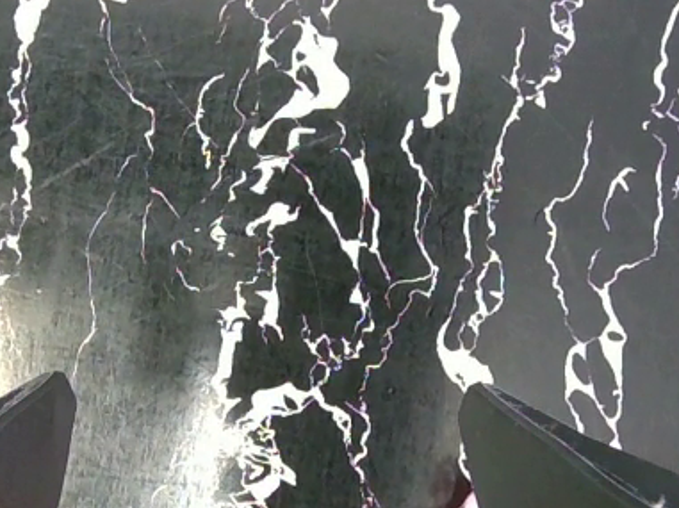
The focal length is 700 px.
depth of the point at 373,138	0.303 meters.
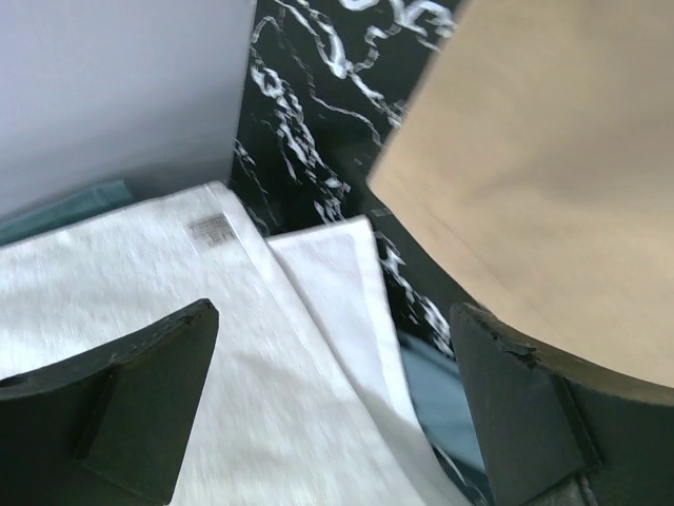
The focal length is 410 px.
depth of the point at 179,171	0.399 meters.
